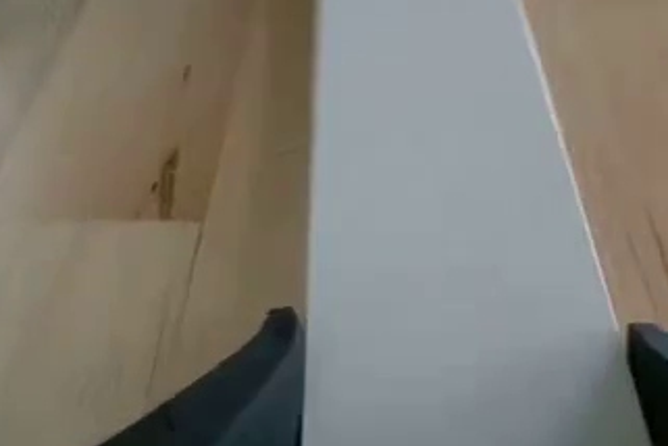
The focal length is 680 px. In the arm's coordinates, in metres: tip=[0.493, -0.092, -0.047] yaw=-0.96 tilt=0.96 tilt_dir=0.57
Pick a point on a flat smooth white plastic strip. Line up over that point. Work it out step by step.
Flat smooth white plastic strip: at (440, 219)
Spot straight below the gripper: (473, 356)
Error right in the image ~ -0.006 m
Error up in the image ~ 0.023 m
Image right, in the arm's axes = (cos(yaw), sin(yaw)) = (cos(-0.96), sin(-0.96)) = (0.574, -0.819)
Image up, in the arm's axes = (-sin(yaw), cos(yaw)) = (0.819, 0.574)
Move = error right * image right + error up * image up = -0.006 * (0.574, -0.819) + 0.023 * (0.819, 0.574) = (0.015, 0.018) m
New position = tip + move = (0.493, -0.092) + (0.015, 0.018) = (0.508, -0.074) m
Distance to move = sqrt(0.015**2 + 0.018**2) = 0.023 m
Lined up before moving (within 0.02 m)? 0.023 >= 0.02, so no
